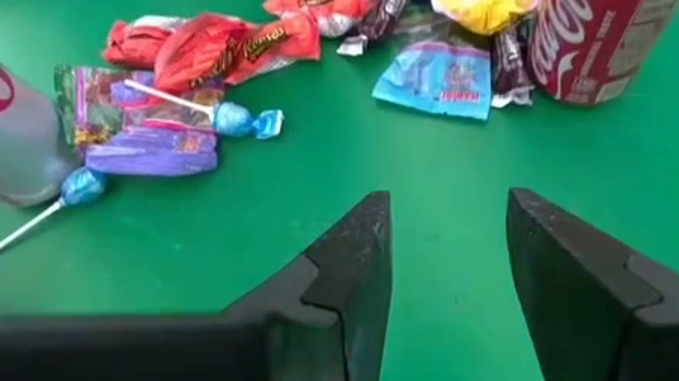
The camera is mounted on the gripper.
If a detector's box for the blue lollipop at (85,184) landed squarely on the candy at (331,3), is the box displaced to the left or right of where it belongs?
A) right B) left
Answer: A
Wedging a spacer between the candy at (331,3) and the blue lollipop, should it be placed just left or right of the candy at (331,3) in the image?
A) right B) left
Answer: B
Suppose the gripper picks items starting from the bottom of the frame and working up. Which of the candy at (331,3) or the purple packet at (148,151) does it pick first?
A) the purple packet B) the candy
Answer: A
